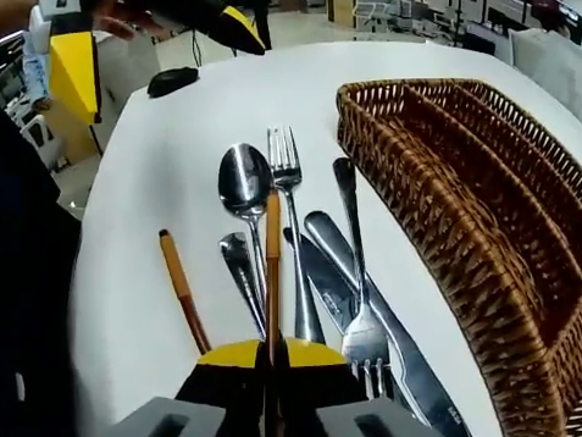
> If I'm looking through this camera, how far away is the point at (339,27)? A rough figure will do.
139 inches.
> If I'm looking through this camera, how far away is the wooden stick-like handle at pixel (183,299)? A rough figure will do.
6 inches.
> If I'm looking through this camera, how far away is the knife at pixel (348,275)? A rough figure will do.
6 inches.
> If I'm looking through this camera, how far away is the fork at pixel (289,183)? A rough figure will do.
8 inches.
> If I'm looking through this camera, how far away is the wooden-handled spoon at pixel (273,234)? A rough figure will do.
6 inches.
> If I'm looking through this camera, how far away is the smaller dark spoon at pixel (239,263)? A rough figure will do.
6 inches.
